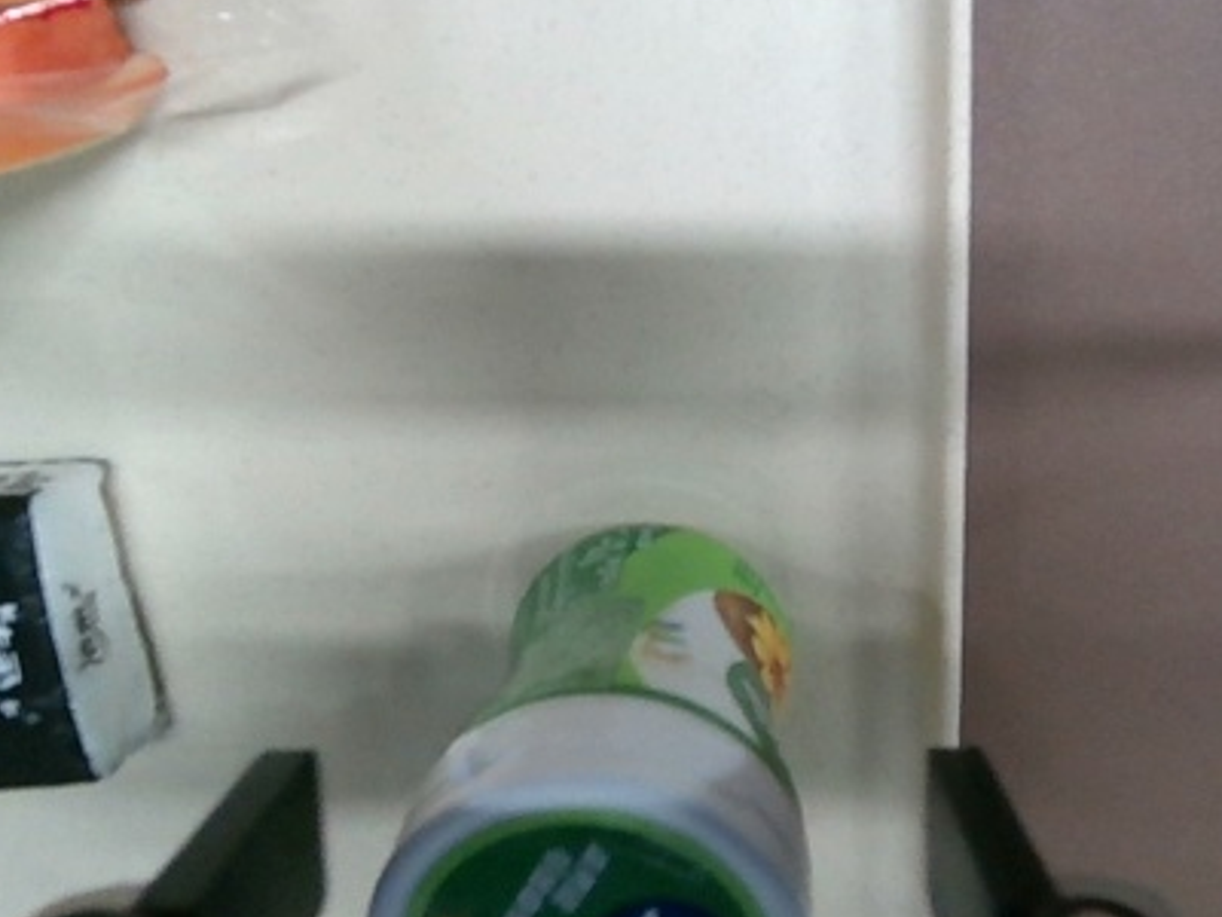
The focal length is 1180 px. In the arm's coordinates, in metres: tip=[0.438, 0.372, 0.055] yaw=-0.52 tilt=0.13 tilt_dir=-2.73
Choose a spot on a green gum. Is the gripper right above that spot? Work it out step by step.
Green gum: at (603, 860)
Where the gripper would land: (633, 773)
Gap right in the image ≈ -0.001 m
Gap up in the image ≈ 0.002 m
Image right, in the arm's axes = (cos(yaw), sin(yaw)) = (cos(-0.52), sin(-0.52)) = (0.868, -0.497)
Image up, in the arm's axes = (-sin(yaw), cos(yaw)) = (0.497, 0.868)
Move = gap right × image right + gap up × image up = -0.001 × (0.868, -0.497) + 0.002 × (0.497, 0.868) = (0.000, 0.002) m
New position = tip + move = (0.438, 0.372) + (0.000, 0.002) = (0.438, 0.374) m
Distance to move = √(0.000² + 0.002²) = 0.002 m
Lined up (within 0.02 m)? 0.002 < 0.02, so yes
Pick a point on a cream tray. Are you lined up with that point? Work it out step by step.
Cream tray: at (636, 93)
Where the gripper would land: (633, 773)
Gap right in the image ≈ -0.005 m
Gap up in the image ≈ 0.087 m
Image right, in the arm's axes = (cos(yaw), sin(yaw)) = (cos(-0.52), sin(-0.52)) = (0.868, -0.497)
Image up, in the arm's axes = (-sin(yaw), cos(yaw)) = (0.497, 0.868)
Move = gap right × image right + gap up × image up = -0.005 × (0.868, -0.497) + 0.087 × (0.497, 0.868) = (0.039, 0.078) m
New position = tip + move = (0.438, 0.372) + (0.039, 0.078) = (0.477, 0.450) m
Distance to move = √(0.039² + 0.078²) = 0.087 m
Lined up (within 0.02 m)? 0.087 ≥ 0.02, so no
